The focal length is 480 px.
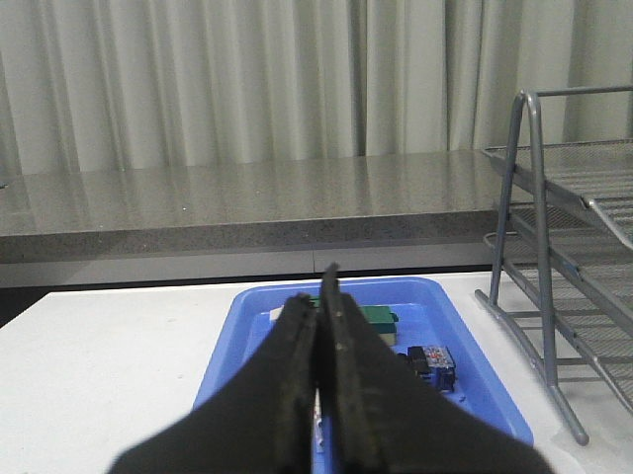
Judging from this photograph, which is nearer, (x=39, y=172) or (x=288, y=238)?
(x=288, y=238)

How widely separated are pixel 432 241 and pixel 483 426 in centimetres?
67.9

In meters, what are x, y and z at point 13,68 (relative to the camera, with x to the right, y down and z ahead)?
(-0.805, -0.389, 1.296)

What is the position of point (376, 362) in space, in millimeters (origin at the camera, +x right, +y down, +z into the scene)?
(10, 26, 84)

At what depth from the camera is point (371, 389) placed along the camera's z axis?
2.94 inches

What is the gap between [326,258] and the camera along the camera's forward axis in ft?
2.440

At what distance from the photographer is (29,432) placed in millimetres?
445

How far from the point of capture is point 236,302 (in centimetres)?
61.3

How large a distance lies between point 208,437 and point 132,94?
138.8 cm

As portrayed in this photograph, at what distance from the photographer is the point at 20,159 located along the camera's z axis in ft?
4.440

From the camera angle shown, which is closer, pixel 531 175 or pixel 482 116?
pixel 531 175

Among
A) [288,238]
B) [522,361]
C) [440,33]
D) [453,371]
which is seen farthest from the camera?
[440,33]

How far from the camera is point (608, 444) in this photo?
384 millimetres

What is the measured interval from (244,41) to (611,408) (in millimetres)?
1178

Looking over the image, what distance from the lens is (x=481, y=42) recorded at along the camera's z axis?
130.6cm

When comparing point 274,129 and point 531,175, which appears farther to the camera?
point 274,129

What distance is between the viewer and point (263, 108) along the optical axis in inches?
54.48

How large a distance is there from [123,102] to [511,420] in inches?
49.48

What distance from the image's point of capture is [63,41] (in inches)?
50.23

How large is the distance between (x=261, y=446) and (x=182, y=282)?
0.737m

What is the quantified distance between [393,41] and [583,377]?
1.065 m

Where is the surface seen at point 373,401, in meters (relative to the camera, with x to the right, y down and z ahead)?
(0.008, 0.027, 0.072)

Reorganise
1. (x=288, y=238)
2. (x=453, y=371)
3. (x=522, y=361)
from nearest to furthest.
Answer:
(x=453, y=371) → (x=522, y=361) → (x=288, y=238)
